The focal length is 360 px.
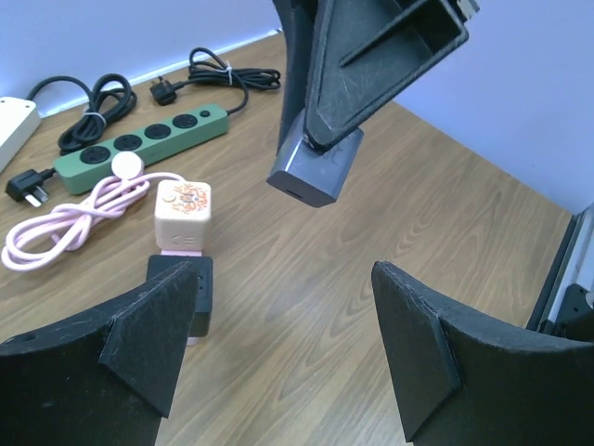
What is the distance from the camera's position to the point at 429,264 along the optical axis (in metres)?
0.506

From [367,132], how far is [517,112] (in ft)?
0.873

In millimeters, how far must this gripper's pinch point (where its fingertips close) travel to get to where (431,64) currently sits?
105

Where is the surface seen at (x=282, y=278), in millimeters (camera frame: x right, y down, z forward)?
(-21, 61, 448)

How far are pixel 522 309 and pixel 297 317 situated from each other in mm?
314

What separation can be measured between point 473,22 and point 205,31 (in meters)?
0.476

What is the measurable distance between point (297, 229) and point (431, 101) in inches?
16.95

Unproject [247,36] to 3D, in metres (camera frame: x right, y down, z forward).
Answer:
(-0.111, -0.408, 0.770)

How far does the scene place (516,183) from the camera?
25.89 inches

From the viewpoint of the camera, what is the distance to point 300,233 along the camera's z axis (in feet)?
1.624

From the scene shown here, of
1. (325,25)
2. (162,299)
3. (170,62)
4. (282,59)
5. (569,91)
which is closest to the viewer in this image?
(162,299)

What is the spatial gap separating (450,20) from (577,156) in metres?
0.627

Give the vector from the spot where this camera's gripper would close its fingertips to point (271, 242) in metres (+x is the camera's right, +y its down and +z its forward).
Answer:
(-0.031, 0.002, 0.328)

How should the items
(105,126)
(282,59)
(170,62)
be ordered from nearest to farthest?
1. (105,126)
2. (170,62)
3. (282,59)

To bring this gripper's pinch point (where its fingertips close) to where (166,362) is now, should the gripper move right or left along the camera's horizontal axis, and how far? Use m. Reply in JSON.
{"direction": "left", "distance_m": 0.036}

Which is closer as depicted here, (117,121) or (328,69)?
(328,69)

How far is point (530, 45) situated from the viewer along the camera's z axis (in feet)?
1.880

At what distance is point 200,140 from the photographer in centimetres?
54.7

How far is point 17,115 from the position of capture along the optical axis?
480 mm

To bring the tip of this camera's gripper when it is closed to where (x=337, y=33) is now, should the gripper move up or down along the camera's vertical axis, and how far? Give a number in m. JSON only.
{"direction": "up", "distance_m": 0.095}

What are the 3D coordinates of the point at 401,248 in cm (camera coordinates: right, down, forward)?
(14.4, 2.9, 51.4)

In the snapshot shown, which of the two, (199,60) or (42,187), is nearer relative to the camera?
(42,187)

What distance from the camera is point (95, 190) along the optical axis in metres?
0.423

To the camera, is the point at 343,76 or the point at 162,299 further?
the point at 343,76

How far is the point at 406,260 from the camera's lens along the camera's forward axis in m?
0.503

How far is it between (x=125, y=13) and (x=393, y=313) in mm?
631

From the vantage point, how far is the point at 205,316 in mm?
324
